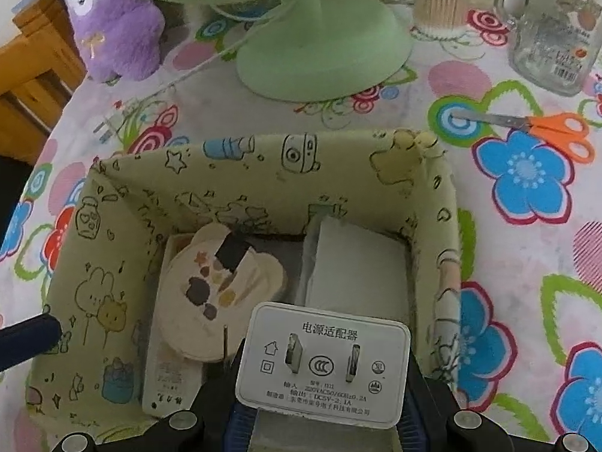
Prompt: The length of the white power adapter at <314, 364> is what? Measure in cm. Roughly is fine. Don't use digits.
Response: four centimetres

